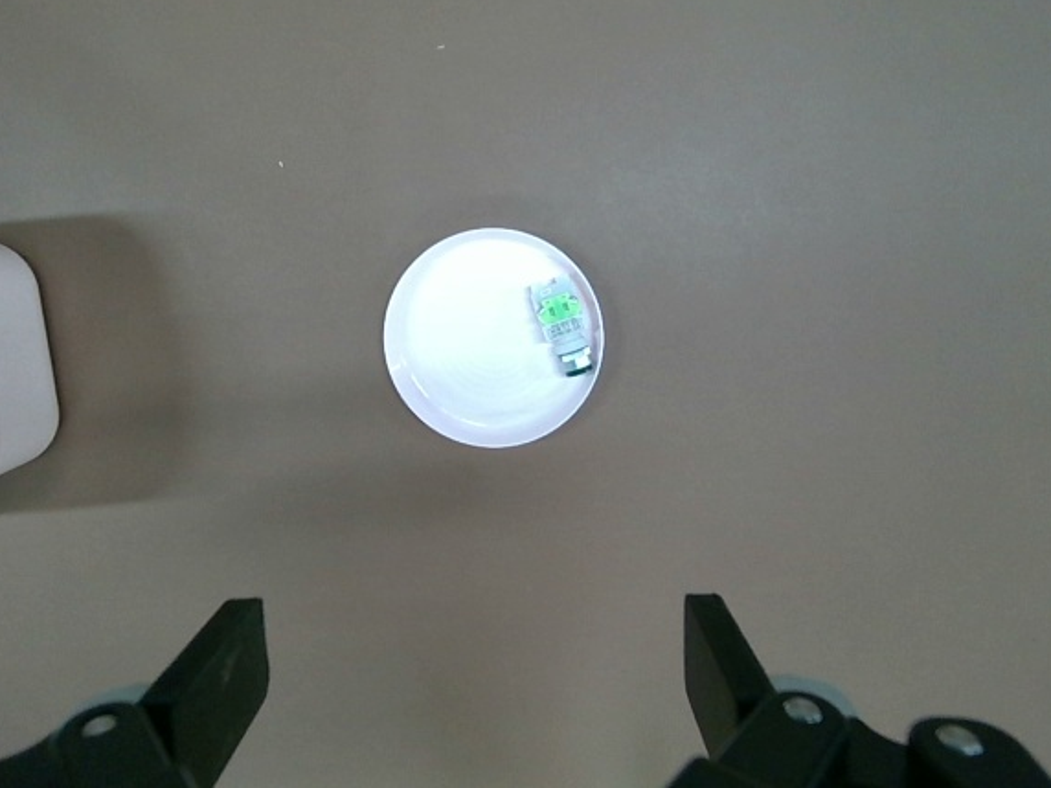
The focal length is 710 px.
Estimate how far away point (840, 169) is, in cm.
58.8
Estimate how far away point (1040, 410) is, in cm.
60.3
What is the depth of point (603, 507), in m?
0.625
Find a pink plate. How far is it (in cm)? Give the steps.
Position in the image: (465, 368)
Endpoints: (383, 337), (603, 337)
Span in pixels = 603 - 383 = 220 px
Actual span: about 18.5 cm
Distance from the camera = focal length * actual span / span in pixels = 710 * 18.5 / 220 = 59.7 cm
